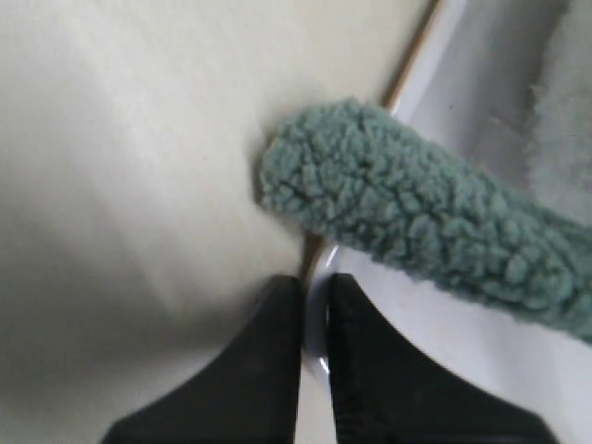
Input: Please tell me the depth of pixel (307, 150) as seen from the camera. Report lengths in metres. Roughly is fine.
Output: approximately 0.10 metres
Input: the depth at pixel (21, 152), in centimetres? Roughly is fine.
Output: approximately 9 centimetres
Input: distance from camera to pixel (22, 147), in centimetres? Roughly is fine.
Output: approximately 9 centimetres
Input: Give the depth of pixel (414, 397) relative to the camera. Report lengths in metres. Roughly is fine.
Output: approximately 0.06 metres
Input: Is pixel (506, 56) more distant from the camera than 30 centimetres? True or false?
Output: false
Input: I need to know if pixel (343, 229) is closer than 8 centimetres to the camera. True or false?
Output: false
